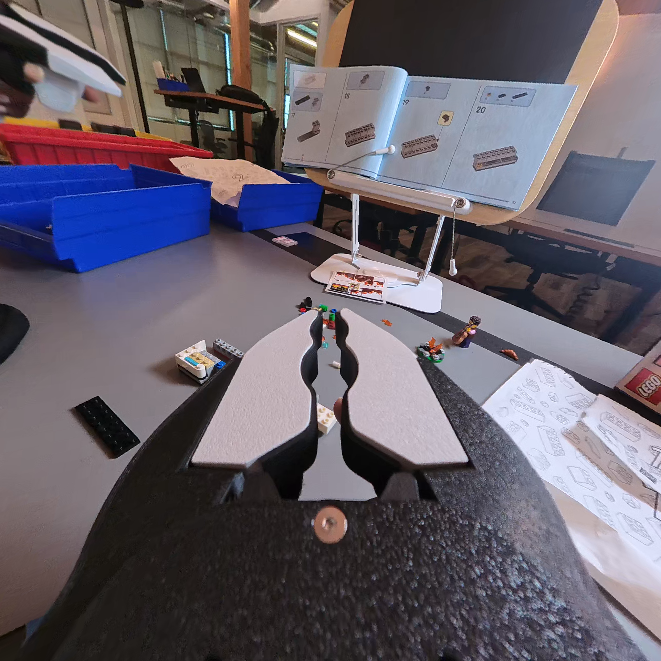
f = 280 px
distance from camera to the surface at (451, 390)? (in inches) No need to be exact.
around 3 inches
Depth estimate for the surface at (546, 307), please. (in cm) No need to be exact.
around 201 centimetres
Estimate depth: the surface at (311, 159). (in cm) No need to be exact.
around 43 centimetres
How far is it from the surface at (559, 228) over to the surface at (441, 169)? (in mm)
around 1384 millimetres
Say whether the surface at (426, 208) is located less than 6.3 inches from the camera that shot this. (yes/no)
no
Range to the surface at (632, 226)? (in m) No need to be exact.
around 3.25 metres
